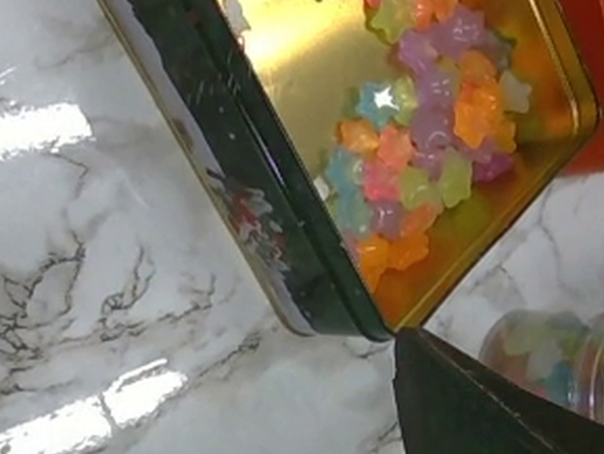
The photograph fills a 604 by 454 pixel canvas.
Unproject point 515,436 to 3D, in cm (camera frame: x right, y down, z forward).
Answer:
(2.4, 2.4, 9.6)

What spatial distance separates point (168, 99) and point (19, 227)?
0.072 m

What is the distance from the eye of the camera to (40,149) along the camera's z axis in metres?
0.265

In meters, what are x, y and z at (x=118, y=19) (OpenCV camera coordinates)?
(-0.065, -0.072, 0.282)

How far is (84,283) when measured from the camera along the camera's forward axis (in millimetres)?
273

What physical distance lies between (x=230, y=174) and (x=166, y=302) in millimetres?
52

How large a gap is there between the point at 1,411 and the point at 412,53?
232mm

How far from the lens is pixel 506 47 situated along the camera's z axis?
40.0 centimetres

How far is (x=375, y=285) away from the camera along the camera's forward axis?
340mm

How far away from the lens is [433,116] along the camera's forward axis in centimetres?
37.6

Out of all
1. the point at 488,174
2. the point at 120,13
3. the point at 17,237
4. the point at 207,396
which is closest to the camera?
the point at 17,237

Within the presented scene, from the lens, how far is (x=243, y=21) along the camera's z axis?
0.315 meters

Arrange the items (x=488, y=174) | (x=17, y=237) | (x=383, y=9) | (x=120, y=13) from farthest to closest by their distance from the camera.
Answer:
(x=488, y=174) > (x=383, y=9) > (x=120, y=13) > (x=17, y=237)

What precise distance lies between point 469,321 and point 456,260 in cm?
8.4

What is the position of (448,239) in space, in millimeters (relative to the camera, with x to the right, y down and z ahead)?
(60, 5, 352)

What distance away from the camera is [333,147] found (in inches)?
13.50

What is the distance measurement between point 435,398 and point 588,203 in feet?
1.241

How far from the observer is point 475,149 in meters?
0.388

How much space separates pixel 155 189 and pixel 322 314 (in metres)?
0.077

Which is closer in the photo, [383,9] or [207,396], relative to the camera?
[207,396]

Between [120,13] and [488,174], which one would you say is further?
[488,174]

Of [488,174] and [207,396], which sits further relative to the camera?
[488,174]

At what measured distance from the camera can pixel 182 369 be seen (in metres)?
0.296
